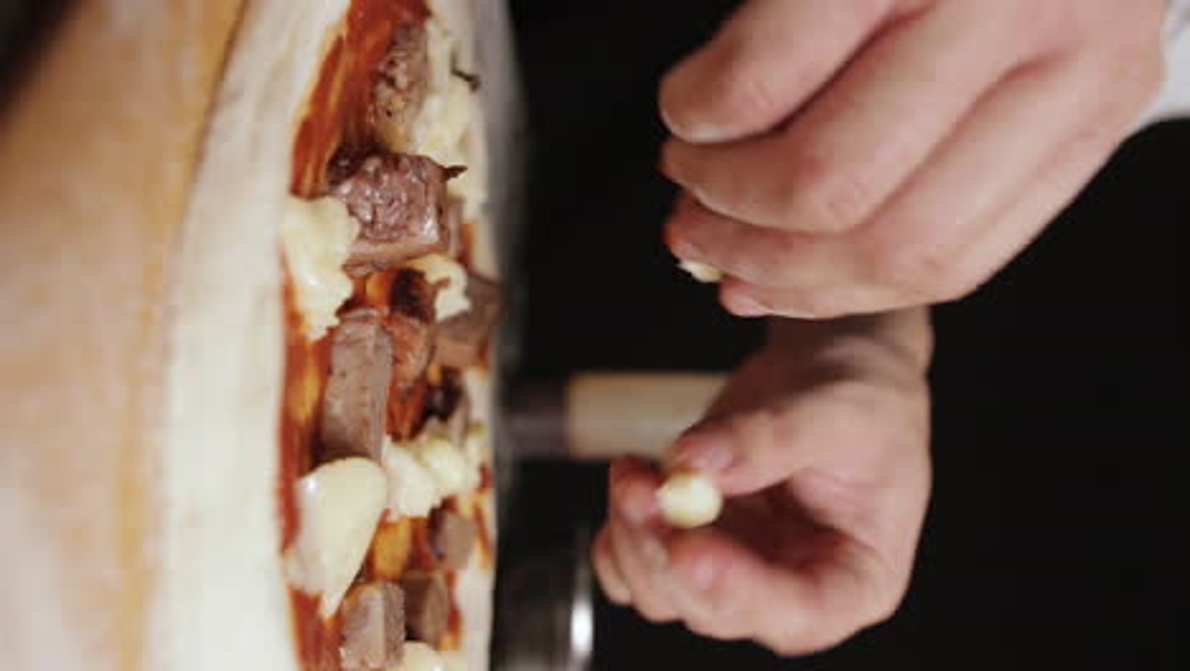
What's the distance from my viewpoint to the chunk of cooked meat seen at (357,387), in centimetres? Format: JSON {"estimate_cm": 39.7}
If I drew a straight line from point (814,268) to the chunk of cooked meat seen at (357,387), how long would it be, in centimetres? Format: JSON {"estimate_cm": 11.1}
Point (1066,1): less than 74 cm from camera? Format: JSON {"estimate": true}
